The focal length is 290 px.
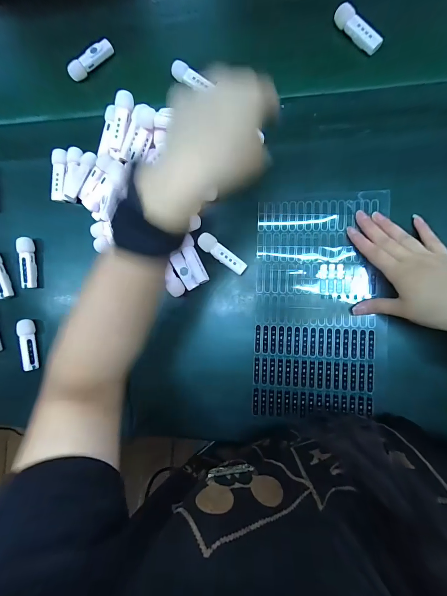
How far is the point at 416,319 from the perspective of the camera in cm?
27.4

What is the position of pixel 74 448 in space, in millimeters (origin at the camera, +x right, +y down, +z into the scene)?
(-105, 105, 201)

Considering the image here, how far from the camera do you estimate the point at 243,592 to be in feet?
0.432

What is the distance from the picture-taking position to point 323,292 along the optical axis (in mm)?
327

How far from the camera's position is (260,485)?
0.657 feet

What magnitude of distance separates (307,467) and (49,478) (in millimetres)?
179

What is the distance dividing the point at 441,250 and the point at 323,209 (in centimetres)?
12.3

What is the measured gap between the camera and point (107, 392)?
0.227 meters

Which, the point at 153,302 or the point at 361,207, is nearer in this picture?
the point at 153,302

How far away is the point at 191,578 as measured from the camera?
0.464 feet

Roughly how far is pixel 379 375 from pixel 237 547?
9.38 inches

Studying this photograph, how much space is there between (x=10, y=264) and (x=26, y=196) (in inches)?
4.00

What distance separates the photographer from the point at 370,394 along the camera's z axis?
31.8 centimetres

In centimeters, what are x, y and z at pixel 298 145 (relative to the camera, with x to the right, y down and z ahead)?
(9.0, -18.3, 34.3)

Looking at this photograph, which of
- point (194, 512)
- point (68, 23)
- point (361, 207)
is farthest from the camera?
point (68, 23)

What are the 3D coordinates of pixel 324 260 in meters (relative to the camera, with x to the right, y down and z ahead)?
(0.115, -0.042, 0.326)

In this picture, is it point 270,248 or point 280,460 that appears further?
point 270,248

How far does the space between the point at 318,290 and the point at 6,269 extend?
1.327ft

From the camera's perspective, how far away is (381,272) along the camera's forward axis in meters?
0.300

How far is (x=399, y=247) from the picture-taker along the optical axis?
0.962 ft

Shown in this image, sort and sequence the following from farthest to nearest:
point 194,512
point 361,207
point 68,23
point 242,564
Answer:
1. point 68,23
2. point 361,207
3. point 194,512
4. point 242,564

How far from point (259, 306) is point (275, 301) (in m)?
0.019

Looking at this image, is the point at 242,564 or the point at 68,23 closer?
the point at 242,564
